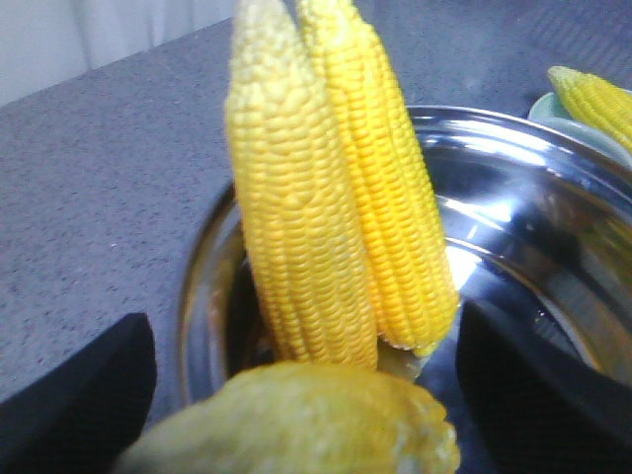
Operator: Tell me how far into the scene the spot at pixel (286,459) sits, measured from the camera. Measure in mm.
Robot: around 88 millimeters
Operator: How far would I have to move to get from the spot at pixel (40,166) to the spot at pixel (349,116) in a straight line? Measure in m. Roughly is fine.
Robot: around 0.30 meters
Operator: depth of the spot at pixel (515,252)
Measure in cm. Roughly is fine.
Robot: around 28 centimeters
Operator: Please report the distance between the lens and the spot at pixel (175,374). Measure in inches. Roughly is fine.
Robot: around 6 inches
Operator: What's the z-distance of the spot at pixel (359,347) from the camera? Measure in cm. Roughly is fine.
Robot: around 21 centimeters
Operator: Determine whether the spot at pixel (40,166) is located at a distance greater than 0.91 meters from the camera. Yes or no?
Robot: no
